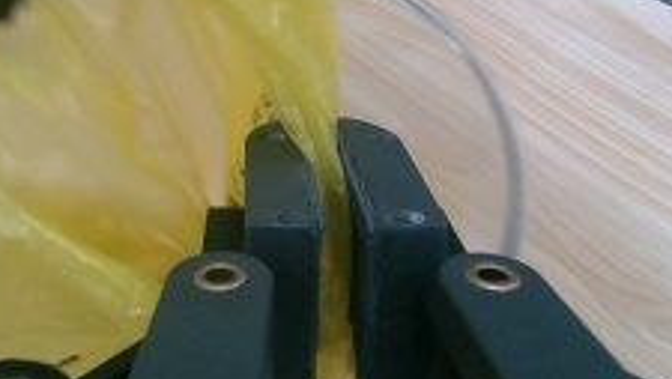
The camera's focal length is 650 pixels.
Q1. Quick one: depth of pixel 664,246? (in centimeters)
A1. About 31.1cm

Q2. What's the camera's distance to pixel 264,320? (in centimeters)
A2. About 6.6cm

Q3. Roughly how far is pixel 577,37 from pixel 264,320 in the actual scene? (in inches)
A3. About 14.8in

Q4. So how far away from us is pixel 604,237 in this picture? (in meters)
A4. About 0.314m

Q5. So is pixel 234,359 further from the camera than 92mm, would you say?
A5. No

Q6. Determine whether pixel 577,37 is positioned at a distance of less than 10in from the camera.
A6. No

